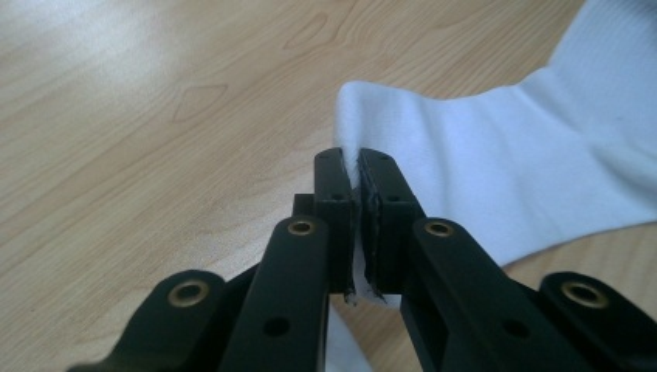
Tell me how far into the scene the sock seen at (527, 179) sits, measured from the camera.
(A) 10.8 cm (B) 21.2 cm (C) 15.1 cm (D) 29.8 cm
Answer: C
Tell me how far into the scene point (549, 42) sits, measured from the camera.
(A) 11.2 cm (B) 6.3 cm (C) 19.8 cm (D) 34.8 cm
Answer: C
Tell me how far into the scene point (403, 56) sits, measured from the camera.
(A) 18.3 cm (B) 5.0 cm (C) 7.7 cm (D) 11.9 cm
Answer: A
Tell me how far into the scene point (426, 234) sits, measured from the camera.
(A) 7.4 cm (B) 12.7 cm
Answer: A
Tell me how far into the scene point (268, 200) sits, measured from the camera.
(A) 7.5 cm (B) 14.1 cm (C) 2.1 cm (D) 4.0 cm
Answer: B
